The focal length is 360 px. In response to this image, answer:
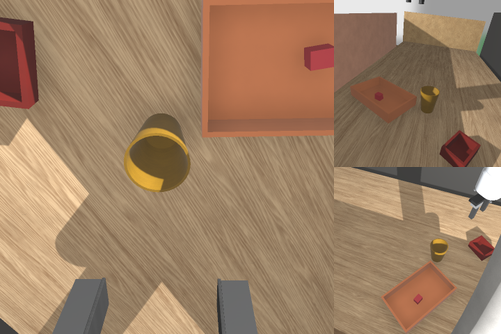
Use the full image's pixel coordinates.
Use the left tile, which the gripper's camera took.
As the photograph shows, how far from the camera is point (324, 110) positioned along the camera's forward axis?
1.488ft

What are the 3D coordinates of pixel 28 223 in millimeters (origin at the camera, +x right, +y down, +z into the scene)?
(-210, 87, 563)

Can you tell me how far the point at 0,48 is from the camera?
436 mm

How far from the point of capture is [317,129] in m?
0.426

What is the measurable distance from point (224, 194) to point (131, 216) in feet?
0.472

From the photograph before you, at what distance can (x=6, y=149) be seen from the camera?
50.3cm

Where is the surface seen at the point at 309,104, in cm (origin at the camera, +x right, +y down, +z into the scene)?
(17.9, -7.8, 45.1)

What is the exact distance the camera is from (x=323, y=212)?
531 mm

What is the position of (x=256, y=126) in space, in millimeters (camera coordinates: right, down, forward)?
(109, -49, 440)

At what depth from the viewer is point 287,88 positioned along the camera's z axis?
443mm

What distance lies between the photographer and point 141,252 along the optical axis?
58.1 cm

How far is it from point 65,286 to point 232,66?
1.479ft

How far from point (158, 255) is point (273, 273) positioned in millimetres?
193

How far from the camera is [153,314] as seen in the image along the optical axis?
648 mm

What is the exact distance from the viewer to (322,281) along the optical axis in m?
0.595
